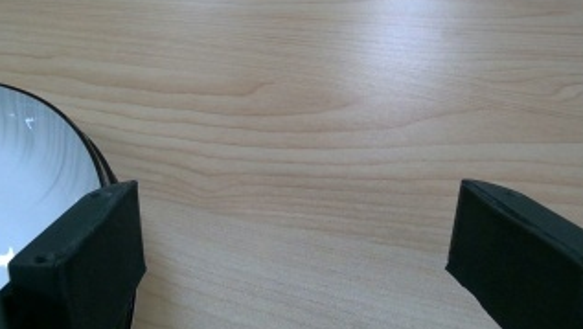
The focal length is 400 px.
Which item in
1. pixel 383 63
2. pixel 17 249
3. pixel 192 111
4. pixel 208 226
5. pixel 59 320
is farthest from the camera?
pixel 383 63

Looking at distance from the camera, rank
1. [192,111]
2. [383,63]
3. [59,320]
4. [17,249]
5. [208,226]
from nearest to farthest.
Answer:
[59,320], [17,249], [208,226], [192,111], [383,63]

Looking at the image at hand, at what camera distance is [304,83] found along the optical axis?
218 mm

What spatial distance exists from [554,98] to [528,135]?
0.033 meters

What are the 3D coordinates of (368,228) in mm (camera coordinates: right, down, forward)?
(31, 26, 163)

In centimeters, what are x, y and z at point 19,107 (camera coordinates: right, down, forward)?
(-10.2, -2.1, 14.3)

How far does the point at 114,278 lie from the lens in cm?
7.8

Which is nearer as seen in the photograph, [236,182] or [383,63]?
[236,182]

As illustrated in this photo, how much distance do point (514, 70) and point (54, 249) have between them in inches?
9.22

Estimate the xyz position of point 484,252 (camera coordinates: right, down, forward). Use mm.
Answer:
(41, 19, 87)

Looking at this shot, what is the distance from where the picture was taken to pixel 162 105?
8.16 inches

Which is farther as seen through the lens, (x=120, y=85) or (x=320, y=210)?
(x=120, y=85)

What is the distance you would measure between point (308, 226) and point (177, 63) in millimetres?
129

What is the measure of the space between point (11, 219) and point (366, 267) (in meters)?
0.135

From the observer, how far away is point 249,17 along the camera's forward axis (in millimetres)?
258

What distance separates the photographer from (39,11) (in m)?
0.266

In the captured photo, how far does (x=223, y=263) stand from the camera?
15.3cm

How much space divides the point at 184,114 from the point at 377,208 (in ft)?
0.350

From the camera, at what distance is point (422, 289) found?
0.483ft

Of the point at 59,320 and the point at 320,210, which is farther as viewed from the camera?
the point at 320,210

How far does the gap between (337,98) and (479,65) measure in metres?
0.083

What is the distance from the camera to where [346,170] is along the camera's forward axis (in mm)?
181

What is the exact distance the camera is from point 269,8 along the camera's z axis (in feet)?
0.868
